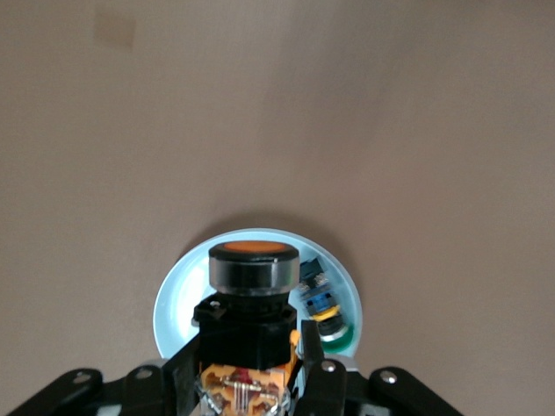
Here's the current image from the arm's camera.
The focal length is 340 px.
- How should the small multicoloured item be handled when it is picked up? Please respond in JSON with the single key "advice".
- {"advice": "Grip it gently across its narrow sides and lift it straight up."}
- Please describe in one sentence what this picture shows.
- The picture shows a dark robotic gripper above a light blue plate that holds a small object with black, blue, yellow and green parts, all against a plain brownish surface.
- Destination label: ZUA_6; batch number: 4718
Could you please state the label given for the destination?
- The destination label is ZUA_6.
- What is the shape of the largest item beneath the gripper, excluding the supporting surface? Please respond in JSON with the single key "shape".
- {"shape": "round"}
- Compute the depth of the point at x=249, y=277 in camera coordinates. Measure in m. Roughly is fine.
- Close to 0.13 m.
